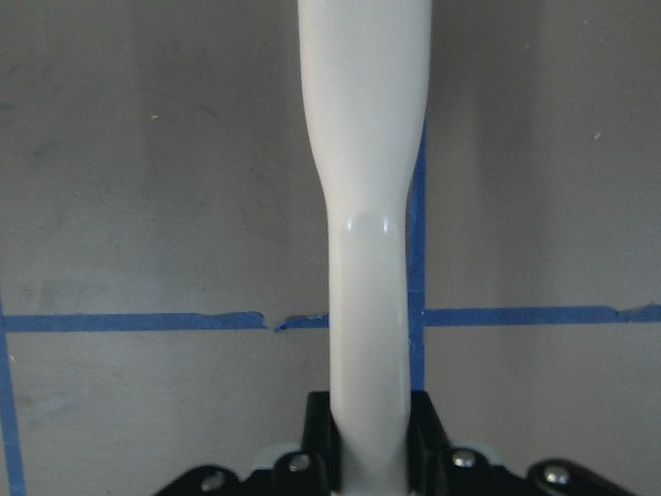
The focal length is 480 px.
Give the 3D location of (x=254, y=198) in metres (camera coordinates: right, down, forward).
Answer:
(-0.041, -0.027, 0.255)

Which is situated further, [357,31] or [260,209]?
[260,209]

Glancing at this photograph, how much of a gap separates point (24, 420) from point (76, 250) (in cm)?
10.9

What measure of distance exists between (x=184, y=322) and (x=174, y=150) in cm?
9.4

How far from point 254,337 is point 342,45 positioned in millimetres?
175

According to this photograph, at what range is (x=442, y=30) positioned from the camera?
0.238 metres

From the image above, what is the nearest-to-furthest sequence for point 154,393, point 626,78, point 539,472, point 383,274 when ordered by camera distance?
point 539,472 → point 383,274 → point 626,78 → point 154,393

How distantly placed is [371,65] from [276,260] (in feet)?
0.473

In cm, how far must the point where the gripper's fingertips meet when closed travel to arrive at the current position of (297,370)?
11.3

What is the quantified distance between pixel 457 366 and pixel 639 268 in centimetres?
10.9

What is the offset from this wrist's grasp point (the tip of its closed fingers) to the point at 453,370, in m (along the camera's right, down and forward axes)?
(0.055, 0.009, 0.104)

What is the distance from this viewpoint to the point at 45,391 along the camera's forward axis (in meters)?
0.277

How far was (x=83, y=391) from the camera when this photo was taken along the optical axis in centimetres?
27.6

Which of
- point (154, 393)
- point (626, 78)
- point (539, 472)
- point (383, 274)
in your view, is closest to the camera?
point (539, 472)

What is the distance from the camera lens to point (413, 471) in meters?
0.138

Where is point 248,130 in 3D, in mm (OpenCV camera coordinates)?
(-43, -62, 250)

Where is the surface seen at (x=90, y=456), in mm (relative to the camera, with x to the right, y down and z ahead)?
(-143, 122, 282)

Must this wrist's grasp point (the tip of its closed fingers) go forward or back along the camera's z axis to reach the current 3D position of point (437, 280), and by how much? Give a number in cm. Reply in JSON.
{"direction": "forward", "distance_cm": 9.7}

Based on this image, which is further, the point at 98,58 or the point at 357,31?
the point at 98,58

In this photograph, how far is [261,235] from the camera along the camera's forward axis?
258 millimetres

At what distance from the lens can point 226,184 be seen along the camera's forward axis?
0.254 metres

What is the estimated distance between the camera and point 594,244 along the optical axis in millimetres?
251

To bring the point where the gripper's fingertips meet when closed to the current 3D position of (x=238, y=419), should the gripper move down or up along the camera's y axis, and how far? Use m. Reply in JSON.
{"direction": "down", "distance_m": 0.039}

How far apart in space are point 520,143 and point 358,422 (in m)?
0.176

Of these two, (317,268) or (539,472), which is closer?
(539,472)

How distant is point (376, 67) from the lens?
134 millimetres

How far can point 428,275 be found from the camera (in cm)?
25.7
